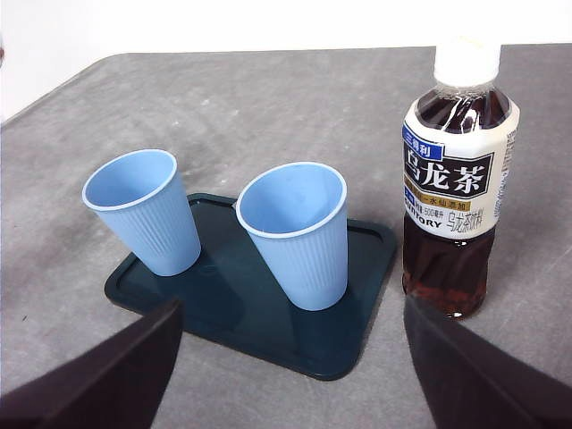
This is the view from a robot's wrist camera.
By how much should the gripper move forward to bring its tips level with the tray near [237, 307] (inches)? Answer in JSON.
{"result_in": 8.1}
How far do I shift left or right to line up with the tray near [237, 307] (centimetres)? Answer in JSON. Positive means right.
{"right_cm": -5.1}
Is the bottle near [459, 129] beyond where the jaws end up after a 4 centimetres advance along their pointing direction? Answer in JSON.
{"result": true}
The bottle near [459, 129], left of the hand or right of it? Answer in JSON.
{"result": "right"}
